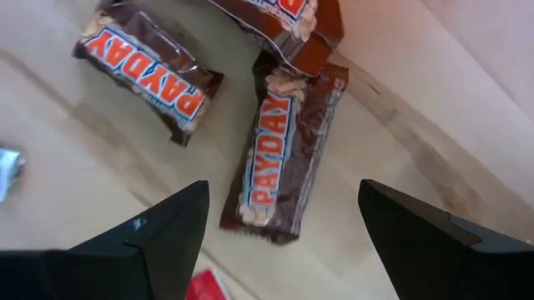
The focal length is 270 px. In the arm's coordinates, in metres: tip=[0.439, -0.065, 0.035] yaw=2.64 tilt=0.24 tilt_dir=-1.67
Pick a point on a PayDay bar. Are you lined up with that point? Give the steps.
PayDay bar: at (284, 158)
Spot straight below the gripper: (292, 182)
Offset right in the image ≈ -0.004 m
Offset up in the image ≈ 0.011 m
Image right, in the arm's axes = (cos(yaw), sin(yaw)) = (cos(2.64), sin(2.64)) = (-0.877, 0.481)
Image up, in the arm's axes = (-sin(yaw), cos(yaw)) = (-0.481, -0.877)
Move = offset right × image right + offset up × image up = -0.004 × (-0.877, 0.481) + 0.011 × (-0.481, -0.877) = (-0.002, -0.012) m
Target = tip + move = (0.439, -0.065) + (-0.002, -0.012) = (0.437, -0.077) m
Distance to move = √((-0.002)² + (-0.012)²) = 0.012 m
Lined up (within 0.02 m)? 0.012 < 0.02, so yes
